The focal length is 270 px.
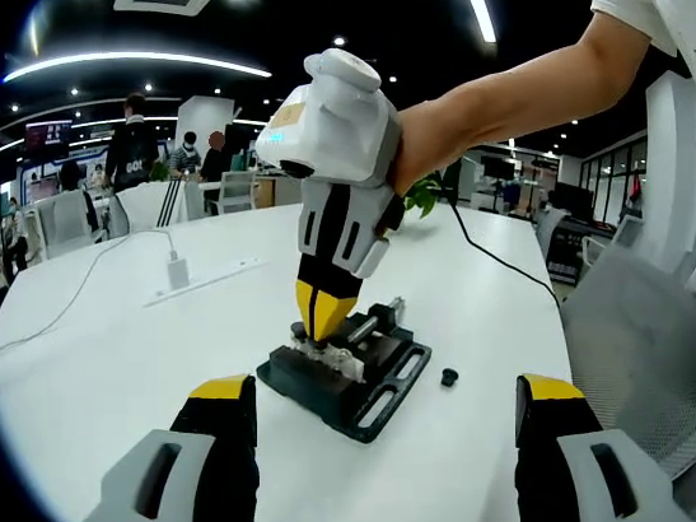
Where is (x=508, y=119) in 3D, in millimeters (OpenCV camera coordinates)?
(116, -108, 155)

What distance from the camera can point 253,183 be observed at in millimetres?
3177

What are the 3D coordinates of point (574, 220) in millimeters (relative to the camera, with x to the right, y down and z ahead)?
(2390, -451, 2098)

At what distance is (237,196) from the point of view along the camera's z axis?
3034 millimetres

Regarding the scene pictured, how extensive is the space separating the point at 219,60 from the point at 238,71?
0.928 m

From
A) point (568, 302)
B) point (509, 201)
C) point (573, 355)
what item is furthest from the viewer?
point (509, 201)

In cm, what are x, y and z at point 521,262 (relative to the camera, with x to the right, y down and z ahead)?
(48.7, 0.4, 65.0)

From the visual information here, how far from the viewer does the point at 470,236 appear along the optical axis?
35.42 inches

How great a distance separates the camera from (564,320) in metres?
0.356

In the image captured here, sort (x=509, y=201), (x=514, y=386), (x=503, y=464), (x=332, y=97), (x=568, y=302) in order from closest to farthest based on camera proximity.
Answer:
(x=332, y=97)
(x=503, y=464)
(x=514, y=386)
(x=568, y=302)
(x=509, y=201)

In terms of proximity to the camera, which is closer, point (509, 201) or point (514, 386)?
point (514, 386)

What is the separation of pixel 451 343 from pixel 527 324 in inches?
6.18

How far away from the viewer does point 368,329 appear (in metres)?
0.283

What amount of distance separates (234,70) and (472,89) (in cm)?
562.1

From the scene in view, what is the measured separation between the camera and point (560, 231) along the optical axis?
2.175 meters

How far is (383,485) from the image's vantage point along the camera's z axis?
0.463 ft

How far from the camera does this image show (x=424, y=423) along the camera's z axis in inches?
7.80

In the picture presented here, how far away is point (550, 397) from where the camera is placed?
2.69 inches

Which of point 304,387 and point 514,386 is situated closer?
point 304,387

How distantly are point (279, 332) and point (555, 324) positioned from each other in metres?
0.435

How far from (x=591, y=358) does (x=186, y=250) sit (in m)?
0.854

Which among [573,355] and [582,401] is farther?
[573,355]

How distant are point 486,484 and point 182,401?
0.891 feet
